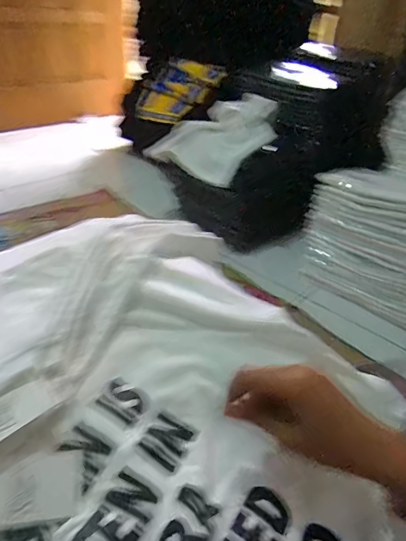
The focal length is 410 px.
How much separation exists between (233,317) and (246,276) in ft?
2.662

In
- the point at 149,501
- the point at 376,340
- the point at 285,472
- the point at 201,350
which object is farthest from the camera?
the point at 376,340

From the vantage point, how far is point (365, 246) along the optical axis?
1.099m

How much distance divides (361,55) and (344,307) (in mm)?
791

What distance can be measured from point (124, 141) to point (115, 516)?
201.5 cm

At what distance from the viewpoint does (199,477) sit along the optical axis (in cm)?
34.7

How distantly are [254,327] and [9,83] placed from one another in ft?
7.625

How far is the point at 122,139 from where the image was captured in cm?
211.1

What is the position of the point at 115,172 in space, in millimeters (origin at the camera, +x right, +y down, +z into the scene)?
(-411, -463, 1935)

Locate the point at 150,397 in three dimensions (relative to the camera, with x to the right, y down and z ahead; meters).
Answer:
(-0.050, 0.120, 0.390)

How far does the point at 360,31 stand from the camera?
1.243 m

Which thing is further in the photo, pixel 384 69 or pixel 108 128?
pixel 108 128

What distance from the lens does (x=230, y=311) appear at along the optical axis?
45.8 centimetres

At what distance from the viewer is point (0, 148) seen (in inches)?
79.20

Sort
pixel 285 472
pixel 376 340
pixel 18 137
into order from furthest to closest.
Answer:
pixel 18 137, pixel 376 340, pixel 285 472

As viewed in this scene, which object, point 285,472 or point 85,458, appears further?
point 285,472

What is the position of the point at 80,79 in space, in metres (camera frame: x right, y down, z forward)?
(-0.722, -1.122, 2.416)

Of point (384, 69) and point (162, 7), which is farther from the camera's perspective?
point (162, 7)

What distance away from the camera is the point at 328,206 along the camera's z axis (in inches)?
44.25

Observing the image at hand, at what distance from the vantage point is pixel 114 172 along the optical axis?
1.934 m

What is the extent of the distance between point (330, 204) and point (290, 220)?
0.133m

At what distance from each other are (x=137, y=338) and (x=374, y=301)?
0.867 metres

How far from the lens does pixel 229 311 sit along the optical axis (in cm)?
45.9
